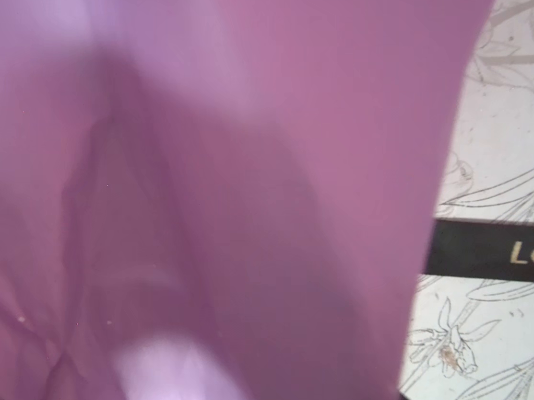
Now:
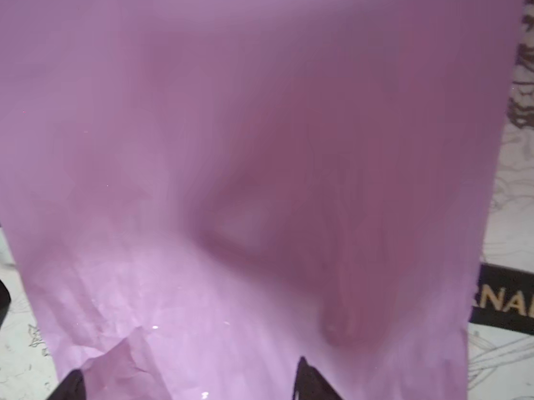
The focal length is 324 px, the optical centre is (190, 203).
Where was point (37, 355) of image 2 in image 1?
out of view
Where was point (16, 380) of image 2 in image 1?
out of view
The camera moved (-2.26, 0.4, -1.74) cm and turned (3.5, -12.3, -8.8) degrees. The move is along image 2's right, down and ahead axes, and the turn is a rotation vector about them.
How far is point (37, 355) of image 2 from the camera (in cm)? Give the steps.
In image 1: out of view, so can't triangulate
Estimated depth: about 21.5 cm
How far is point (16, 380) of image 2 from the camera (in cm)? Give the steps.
In image 1: out of view, so can't triangulate
Estimated depth: about 22.2 cm
